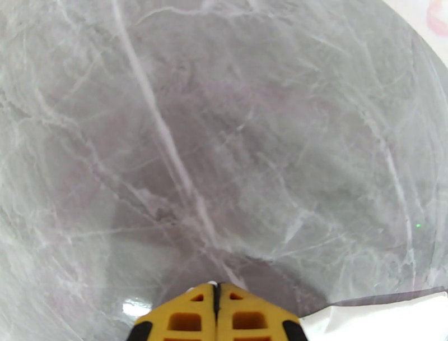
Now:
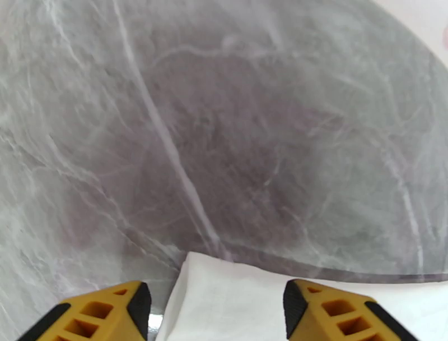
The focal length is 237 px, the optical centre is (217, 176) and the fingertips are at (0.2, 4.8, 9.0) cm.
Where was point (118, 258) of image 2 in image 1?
[91, 205]
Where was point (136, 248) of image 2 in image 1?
[109, 193]
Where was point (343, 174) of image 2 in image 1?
[320, 125]
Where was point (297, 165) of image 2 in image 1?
[271, 112]
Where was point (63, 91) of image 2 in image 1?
[54, 48]
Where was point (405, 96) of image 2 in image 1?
[384, 62]
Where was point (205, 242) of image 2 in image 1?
[178, 186]
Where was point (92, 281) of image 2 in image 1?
[65, 233]
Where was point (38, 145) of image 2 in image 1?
[26, 98]
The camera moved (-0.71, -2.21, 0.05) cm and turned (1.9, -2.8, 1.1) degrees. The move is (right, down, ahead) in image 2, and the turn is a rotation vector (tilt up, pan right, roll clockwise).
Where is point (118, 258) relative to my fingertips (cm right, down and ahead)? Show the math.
Same point in image 1: (91, 205)
Lens distortion: too large to triangulate
Depth by eye ≈ 10.5 cm
Right of the camera ≈ -5.0 cm
Down from the camera ≈ 4.1 cm
Offset = (right, down, depth) − fingertips = (-5.0, 4.1, 10.5) − (0.2, 4.8, 9.0) = (-5.2, -0.7, 1.5) cm
Between the fingers? no
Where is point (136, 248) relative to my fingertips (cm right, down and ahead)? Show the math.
Same point in image 1: (109, 193)
Lens distortion: too large to triangulate
Depth by eye ≈ 10.5 cm
Right of the camera ≈ -3.9 cm
Down from the camera ≈ 3.5 cm
Offset = (right, down, depth) − fingertips = (-3.9, 3.5, 10.5) − (0.2, 4.8, 9.0) = (-4.1, -1.3, 1.5) cm
Between the fingers? no
